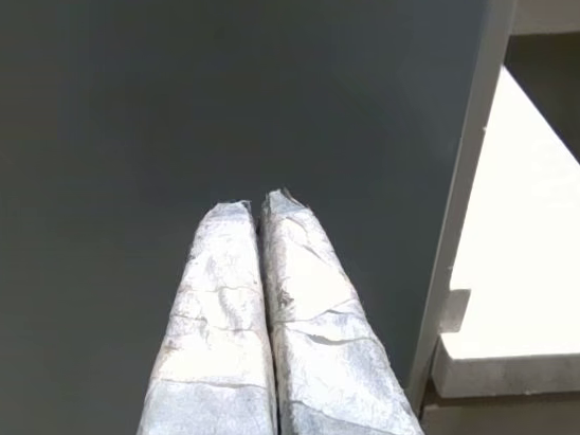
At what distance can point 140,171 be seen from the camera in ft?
0.78

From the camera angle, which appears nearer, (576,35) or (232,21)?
(232,21)

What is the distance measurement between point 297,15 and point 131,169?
7.6 cm

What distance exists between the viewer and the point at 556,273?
1.710 feet

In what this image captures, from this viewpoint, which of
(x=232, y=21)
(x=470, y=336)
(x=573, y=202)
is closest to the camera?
(x=232, y=21)

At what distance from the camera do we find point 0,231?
24.5cm

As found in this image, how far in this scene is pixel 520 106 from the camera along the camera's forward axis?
2.337ft

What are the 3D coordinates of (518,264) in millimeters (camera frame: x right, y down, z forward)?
(164, 35, 529)

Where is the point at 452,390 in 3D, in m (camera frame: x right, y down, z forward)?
(0.104, 0.113, 0.460)

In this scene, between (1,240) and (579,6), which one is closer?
(1,240)

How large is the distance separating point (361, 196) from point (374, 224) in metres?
0.02

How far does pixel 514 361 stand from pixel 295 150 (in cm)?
27.5

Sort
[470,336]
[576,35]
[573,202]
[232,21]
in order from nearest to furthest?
[232,21]
[470,336]
[573,202]
[576,35]

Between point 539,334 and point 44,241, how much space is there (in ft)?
1.12

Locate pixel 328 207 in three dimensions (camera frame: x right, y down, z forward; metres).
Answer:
(0.014, -0.003, 0.265)

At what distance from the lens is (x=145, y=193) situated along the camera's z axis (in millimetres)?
243

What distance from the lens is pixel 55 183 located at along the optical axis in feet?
0.77

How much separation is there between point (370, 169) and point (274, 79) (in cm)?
5.2

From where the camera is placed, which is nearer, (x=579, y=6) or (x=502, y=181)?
(x=502, y=181)

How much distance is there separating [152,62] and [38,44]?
0.04 m

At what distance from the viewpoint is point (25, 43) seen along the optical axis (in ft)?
0.67

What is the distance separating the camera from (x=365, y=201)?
0.870 feet

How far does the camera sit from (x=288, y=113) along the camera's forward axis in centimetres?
23.6
